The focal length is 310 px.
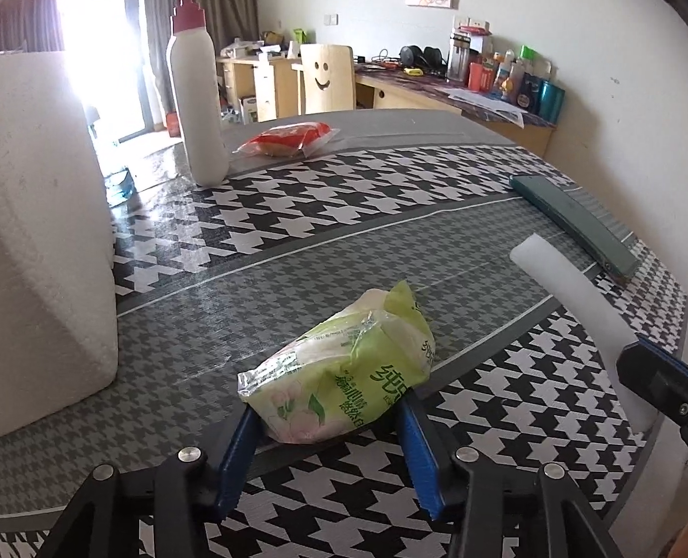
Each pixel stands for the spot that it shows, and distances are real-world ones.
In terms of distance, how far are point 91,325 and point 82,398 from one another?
0.138 ft

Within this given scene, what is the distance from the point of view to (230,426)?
0.280 ft

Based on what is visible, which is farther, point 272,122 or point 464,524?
point 272,122

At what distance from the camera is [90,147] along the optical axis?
15.6 cm

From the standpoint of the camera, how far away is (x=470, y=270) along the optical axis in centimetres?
18.8

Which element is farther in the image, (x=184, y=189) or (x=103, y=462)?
(x=184, y=189)

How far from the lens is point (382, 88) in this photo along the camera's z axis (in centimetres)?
76.8

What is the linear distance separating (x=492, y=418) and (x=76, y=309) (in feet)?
0.630

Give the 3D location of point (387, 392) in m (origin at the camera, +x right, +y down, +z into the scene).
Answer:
(0.016, 0.041, 0.106)

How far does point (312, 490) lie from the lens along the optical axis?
0.315 ft

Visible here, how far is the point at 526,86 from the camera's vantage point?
79.5 centimetres

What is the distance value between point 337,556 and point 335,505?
0.070 feet

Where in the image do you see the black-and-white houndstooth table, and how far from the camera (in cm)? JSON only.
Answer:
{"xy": [375, 517], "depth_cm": 8.9}

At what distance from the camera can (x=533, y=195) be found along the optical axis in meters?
0.264

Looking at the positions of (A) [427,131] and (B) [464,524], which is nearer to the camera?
(B) [464,524]

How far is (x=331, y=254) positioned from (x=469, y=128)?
16.32 inches

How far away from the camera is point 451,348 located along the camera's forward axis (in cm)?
14.6

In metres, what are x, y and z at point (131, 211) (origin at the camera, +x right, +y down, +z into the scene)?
(-0.190, -0.068, 0.226)
